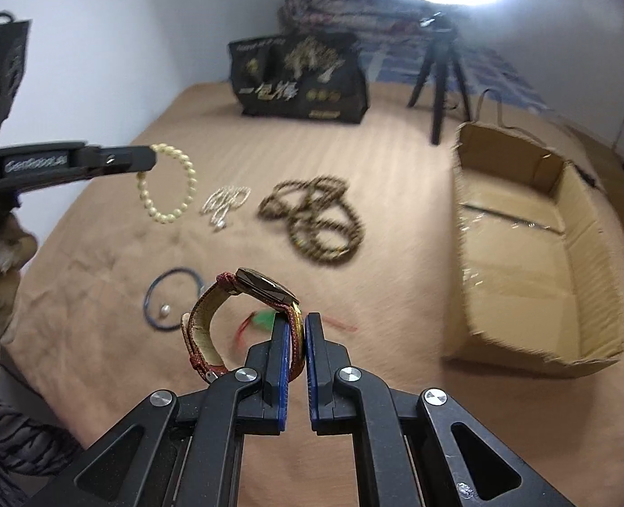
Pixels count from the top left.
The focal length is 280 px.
(1) What's the camera's distance to the point at (289, 346)? I need it in millimetres. Number only.
Solution: 96
(2) Between the point at (256, 80) and the point at (271, 174), what's the distance? I need it in millimetres. Number only.
Solution: 211
(3) Could you check if the point at (236, 56) is closer to the camera than 700 mm?
Solution: Yes.
(4) What's the distance from my viewpoint to the point at (81, 256)? I need it in millimetres. Number only.
Solution: 295
(5) Which object, the point at (353, 308) or the point at (127, 237), has more distance to the camera?
Solution: point at (127, 237)
(6) Estimate the camera's range to the point at (256, 80). I need it in millimetres. Number only.
Solution: 399
